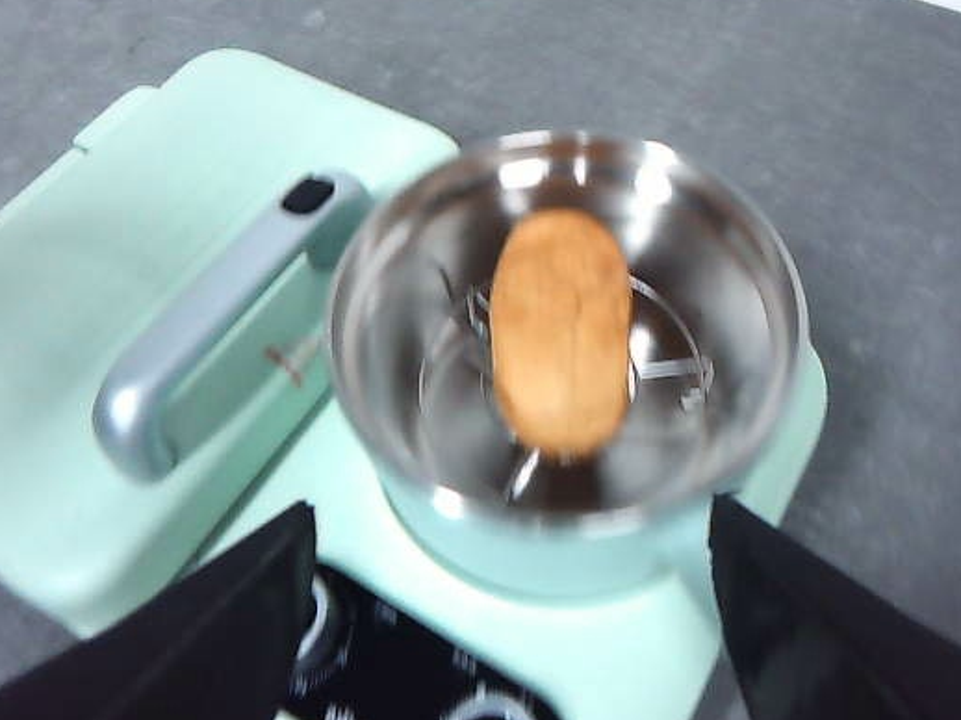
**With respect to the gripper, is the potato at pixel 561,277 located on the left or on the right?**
From what I can see, right.

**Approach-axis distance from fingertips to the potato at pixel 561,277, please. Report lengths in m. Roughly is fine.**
Around 0.17 metres forward.

